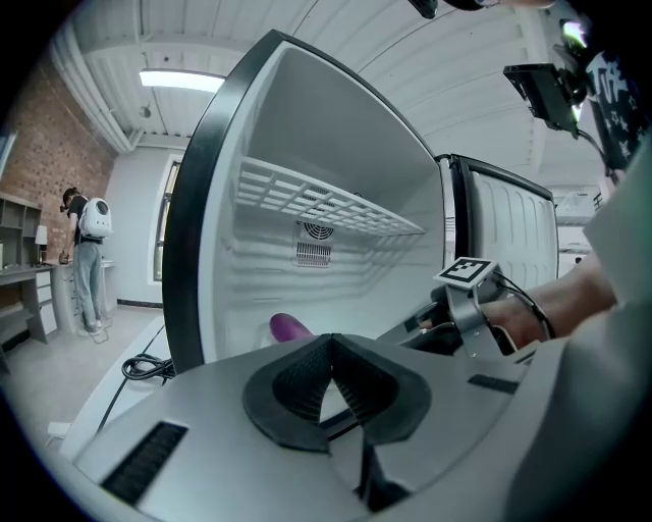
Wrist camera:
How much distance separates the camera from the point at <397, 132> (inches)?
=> 8.3
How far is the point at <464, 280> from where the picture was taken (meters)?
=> 0.144
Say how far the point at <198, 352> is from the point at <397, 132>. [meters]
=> 0.374
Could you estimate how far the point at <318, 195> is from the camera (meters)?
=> 0.189
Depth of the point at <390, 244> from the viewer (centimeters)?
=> 38.8
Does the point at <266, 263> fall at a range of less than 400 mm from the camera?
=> Yes
